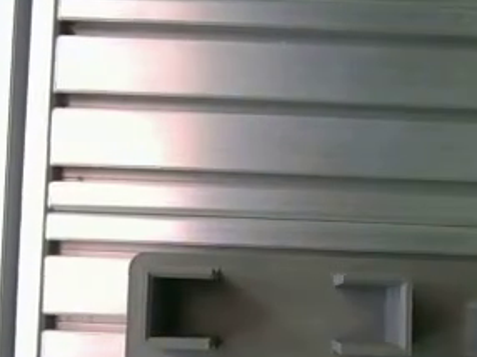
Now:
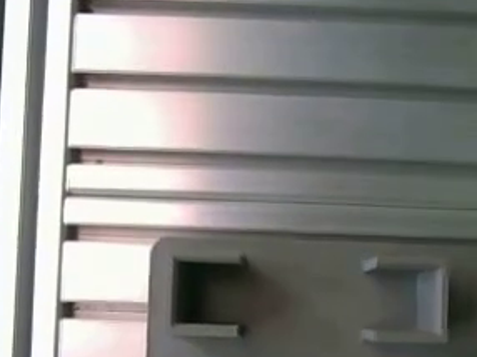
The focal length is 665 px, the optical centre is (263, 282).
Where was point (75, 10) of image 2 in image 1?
[57, 32]
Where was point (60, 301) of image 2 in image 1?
[43, 313]
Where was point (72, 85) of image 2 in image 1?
[54, 105]
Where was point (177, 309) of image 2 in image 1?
[151, 323]
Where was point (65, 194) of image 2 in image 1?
[47, 210]
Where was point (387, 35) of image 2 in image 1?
[358, 56]
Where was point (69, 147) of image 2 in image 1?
[51, 165]
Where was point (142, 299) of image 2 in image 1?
[122, 311]
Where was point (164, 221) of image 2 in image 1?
[144, 236]
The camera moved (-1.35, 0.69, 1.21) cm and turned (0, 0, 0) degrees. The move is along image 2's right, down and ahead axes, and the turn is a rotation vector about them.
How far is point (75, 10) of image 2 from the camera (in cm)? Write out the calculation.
Match in image 1: (57, 32)
Lens distortion: small
Without the rotation = (57, 32) rotated by (0, 0, 0) degrees = (57, 32)
Parallax in y = 32 − 10 = 22 px
Pixels from centre = 32 − 282 = -250 px
Depth = (focal length × move down − pixels from centre × move ahead) / parallax = (665 × 0.69 − (-250) × 1.21) / 22 = (458.85 − (-302.5)) / 22 = 761.35 / 22 = 34.6 cm
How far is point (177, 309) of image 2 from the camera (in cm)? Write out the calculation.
Match in image 1: (151, 323)
Lens distortion: small
Without the rotation = (151, 323) rotated by (0, 0, 0) degrees = (151, 323)
Parallax in x = 151 − 177 = -26 px
Pixels from centre = 151 − 263 = -112 px
Depth = (focal length × move right − pixels from centre × move ahead) / parallax = (665 × (-1.35) − (-112) × 1.21) / (-26) = (-897.75 − (-135.52)) / (-26) = -762.23 / (-26) = 29.3 cm
